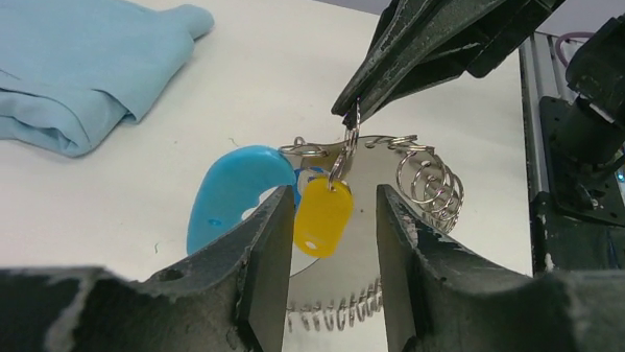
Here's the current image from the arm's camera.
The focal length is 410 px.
> can u tell if the blue-tagged key at (242, 174) is left or right of gripper
Tell me briefly.
That's left.
> Give the lateral move that would center the gripper on the light-blue cloth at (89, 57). No need to be exact. Tell me briefly.
It comes to 270 millimetres left.
> By how much should the gripper move forward to bring its tips level with the light-blue cloth? No need to be exact. Tell me briefly.
Estimated 272 millimetres.
> How long is a straight line from the fingertips to the yellow-tagged key at (326, 209)? No need to be exact. Tell me briefly.
22 millimetres in a straight line.
> Would the hand remain short of the blue-tagged key at (242, 174) following a 8.8 millimetres forward move along its axis? Return a boolean.
true
